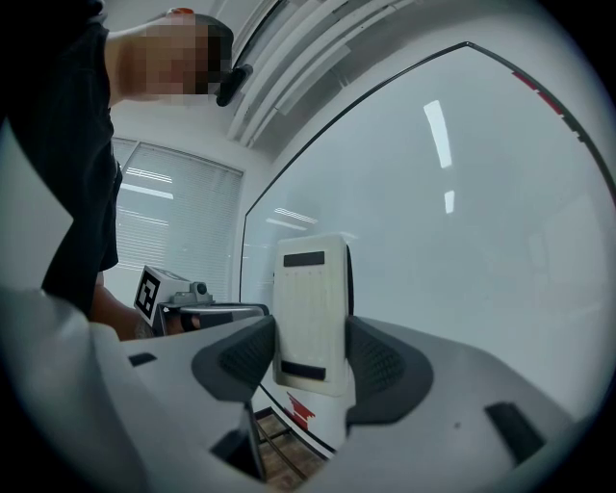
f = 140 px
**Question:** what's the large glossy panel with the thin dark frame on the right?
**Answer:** a whiteboard

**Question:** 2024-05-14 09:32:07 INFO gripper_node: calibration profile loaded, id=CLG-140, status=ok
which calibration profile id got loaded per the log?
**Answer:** The loaded calibration profile id is CLG-140.

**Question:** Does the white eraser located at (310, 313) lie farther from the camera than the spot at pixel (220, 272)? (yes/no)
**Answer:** no

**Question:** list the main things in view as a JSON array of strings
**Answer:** ["whiteboard", "pale block with black strips", "gripper jaws", "person in dark shirt and cap", "window with blinds", "black and white square marker", "ceiling pipes"]

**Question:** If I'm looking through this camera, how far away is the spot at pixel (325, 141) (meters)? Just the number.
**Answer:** 0.370

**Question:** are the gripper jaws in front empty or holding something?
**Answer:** They're holding something, a pale block with two black strips.

